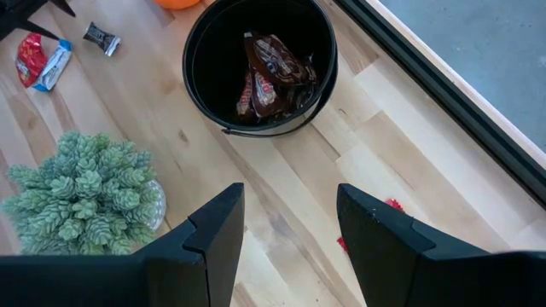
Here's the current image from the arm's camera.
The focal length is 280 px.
- how far forward must the claw go to be level with the black bucket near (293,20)
Tell me briefly.
- Something like 23.0cm.
- How far apart sideways are the gripper tips and the dark brown candy near (274,60), and in what direction? Tell me briefly.
- Around 0.8cm left.
- Using the camera on the wrist, should the hand be nudged up or down to point right at the black bucket? Tell me briefly.
- Shift up.
- What's the approach distance from the fingertips to the dark brown candy near (274,60)? Tell me briefly.
- 22.7cm from the fingertips.
